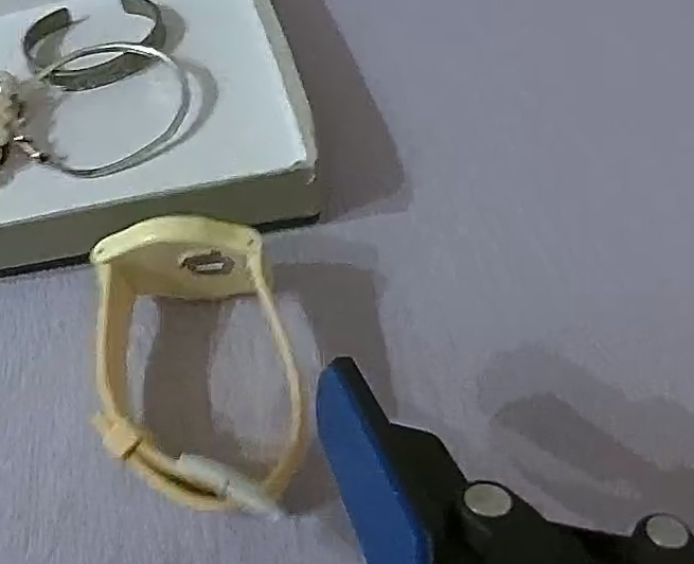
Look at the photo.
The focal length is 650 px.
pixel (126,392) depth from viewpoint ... 0.163 m.
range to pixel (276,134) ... 0.236 m.
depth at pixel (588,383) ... 0.184 m.
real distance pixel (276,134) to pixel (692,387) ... 0.171 m.
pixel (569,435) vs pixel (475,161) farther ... Pixel (475,161).
